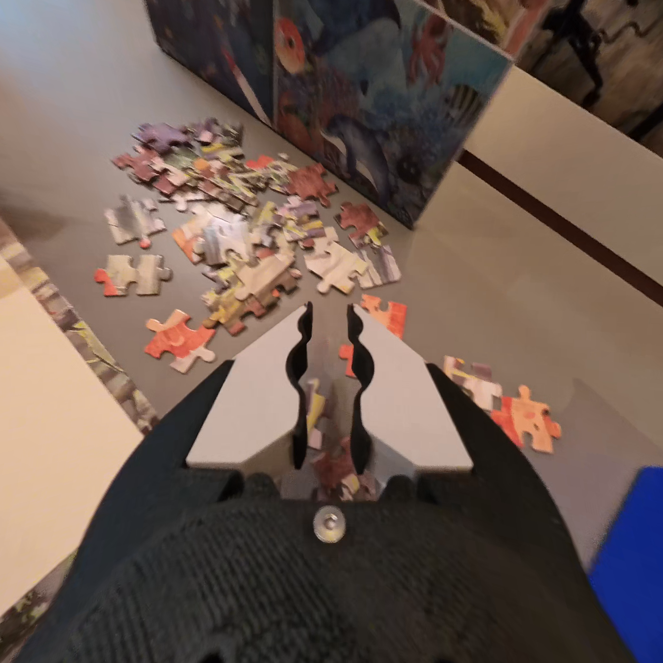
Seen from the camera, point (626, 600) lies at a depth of 13.9 centimetres.
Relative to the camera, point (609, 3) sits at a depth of 176.6 centimetres.
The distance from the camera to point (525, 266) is 23.1 centimetres.
